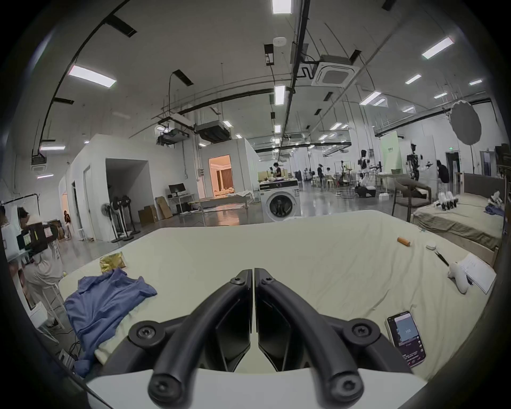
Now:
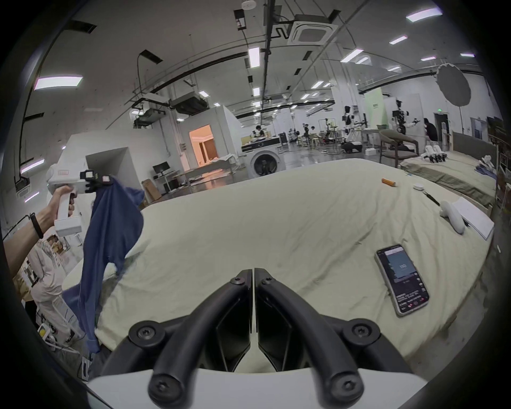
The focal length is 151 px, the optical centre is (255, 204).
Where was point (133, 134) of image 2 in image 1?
[155, 149]
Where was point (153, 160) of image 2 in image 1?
[170, 179]
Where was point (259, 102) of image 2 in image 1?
[278, 139]
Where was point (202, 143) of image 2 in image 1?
[219, 171]
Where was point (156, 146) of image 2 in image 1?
[175, 166]
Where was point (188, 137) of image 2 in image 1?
[207, 163]
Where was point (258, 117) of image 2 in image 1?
[276, 153]
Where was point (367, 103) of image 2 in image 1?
[383, 146]
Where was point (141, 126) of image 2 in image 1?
[164, 144]
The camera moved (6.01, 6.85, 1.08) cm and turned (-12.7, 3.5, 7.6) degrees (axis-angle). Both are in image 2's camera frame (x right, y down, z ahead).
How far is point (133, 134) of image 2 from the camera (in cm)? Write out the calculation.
Match in image 1: (155, 149)
Lens distortion: too large to triangulate
Depth: about 421.6 cm
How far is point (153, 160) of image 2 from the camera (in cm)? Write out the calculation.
Match in image 1: (170, 179)
Lens distortion: too large to triangulate
Depth: about 532.5 cm
